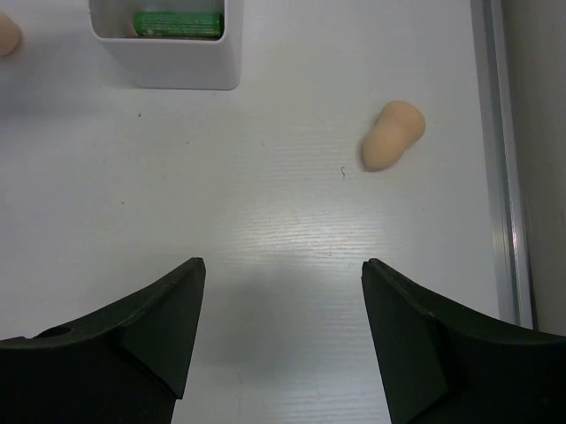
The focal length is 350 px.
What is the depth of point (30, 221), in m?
0.289
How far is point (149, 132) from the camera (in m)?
0.300
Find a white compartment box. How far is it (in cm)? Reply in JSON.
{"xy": [156, 62], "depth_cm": 26.3}
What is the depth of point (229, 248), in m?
0.289
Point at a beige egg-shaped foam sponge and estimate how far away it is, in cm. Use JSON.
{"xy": [401, 125], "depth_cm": 27.0}
